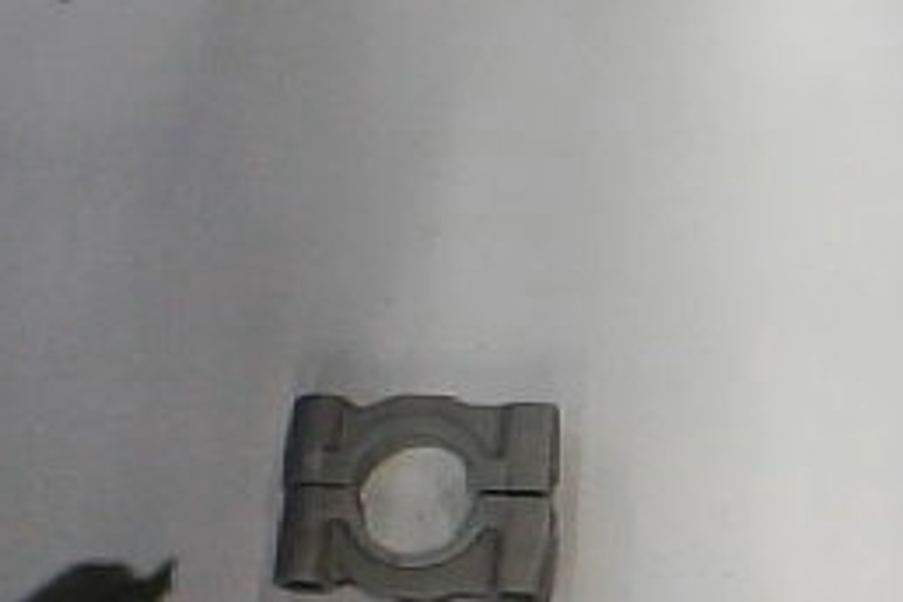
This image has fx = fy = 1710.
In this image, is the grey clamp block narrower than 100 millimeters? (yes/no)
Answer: Yes.
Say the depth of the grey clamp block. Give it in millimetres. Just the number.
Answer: 325
